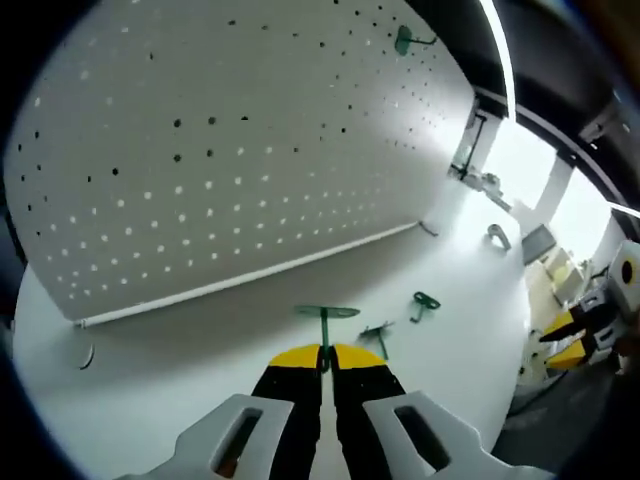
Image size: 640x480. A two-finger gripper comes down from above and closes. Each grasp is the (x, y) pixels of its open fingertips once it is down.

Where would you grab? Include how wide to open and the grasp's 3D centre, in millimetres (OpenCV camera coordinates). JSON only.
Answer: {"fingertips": [[406, 293], [441, 313]], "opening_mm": 63, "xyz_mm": [145, 85, 272]}

